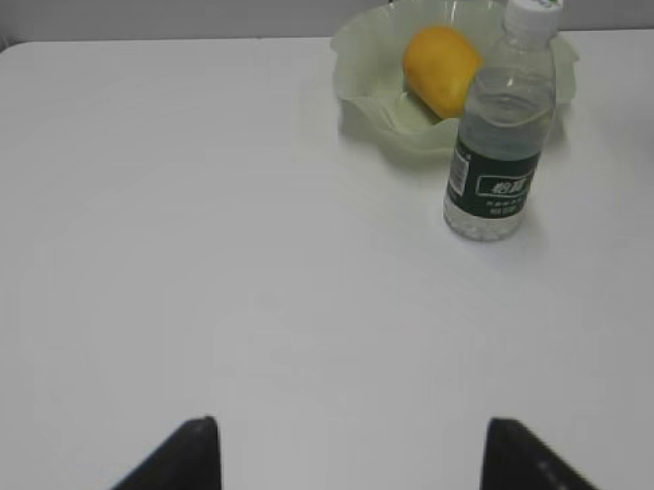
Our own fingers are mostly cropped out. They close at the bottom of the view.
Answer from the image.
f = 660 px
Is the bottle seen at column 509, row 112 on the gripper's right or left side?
right
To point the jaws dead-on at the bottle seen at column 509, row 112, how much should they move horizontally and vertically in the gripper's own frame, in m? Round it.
right: 0.10 m, up: 0.03 m
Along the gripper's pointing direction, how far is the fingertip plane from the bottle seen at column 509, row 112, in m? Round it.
approximately 0.32 m
